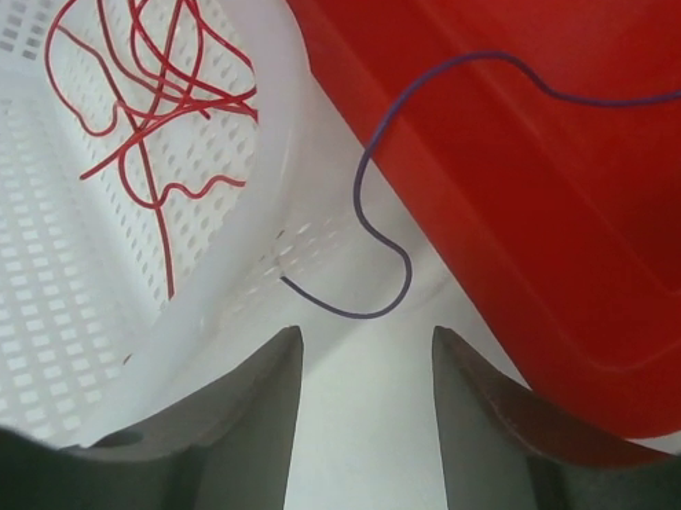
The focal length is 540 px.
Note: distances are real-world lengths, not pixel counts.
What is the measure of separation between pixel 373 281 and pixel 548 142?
90 mm

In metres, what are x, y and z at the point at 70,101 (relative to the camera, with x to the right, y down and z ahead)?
(-0.190, -0.109, 0.394)

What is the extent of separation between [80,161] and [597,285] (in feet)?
1.176

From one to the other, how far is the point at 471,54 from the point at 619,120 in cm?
5.7

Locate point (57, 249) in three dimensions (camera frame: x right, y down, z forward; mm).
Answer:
(-174, -3, 339)

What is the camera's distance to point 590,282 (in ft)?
0.410

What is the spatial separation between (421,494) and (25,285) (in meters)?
0.252

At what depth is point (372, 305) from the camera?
0.754 ft

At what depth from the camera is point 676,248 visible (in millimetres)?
152

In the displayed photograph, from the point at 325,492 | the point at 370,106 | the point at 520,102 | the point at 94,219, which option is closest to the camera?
the point at 370,106

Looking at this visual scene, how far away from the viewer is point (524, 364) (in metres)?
0.106

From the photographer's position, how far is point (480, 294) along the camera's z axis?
0.111 m

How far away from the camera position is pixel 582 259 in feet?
0.444

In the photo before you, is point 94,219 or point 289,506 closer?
point 289,506

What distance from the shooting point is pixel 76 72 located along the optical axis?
0.387 meters

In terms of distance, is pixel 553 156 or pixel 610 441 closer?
pixel 610 441

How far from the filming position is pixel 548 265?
4.51 inches

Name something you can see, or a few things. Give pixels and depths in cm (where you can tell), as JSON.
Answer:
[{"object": "thin purple cable", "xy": [358, 194]}, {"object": "white basket", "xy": [10, 222], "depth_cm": 33.8}, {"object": "red bin", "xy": [588, 194], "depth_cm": 16.7}]
